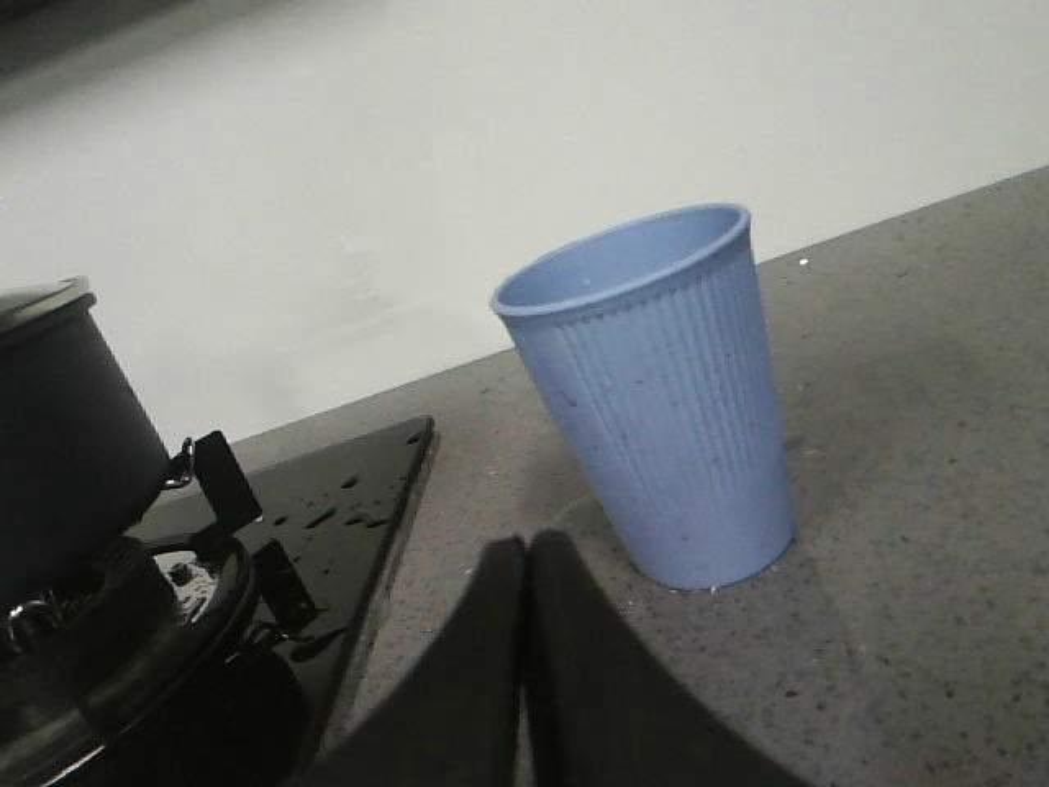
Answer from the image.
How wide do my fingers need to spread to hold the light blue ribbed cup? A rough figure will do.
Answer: 7 centimetres
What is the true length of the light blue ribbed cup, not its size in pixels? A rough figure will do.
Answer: 12 centimetres
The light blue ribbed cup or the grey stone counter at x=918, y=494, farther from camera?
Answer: the grey stone counter
